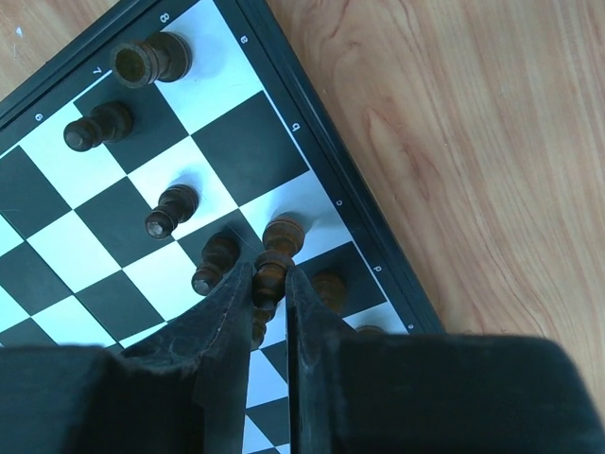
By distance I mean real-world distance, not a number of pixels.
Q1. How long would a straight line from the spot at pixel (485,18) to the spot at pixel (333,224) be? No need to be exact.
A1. About 4 in, straight-line.

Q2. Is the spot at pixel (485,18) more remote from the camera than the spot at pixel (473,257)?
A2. No

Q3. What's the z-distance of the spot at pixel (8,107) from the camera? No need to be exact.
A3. That's 6 in.

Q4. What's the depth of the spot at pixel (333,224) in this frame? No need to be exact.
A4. 7 in from the camera.

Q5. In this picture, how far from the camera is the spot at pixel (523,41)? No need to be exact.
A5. Its depth is about 6 in.

